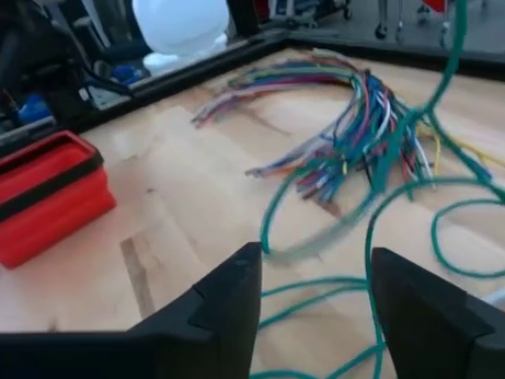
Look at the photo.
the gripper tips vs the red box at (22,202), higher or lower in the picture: lower
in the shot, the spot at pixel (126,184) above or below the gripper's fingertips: above
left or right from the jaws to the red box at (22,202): left
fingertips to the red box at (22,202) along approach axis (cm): 14.5
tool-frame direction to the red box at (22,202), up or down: down
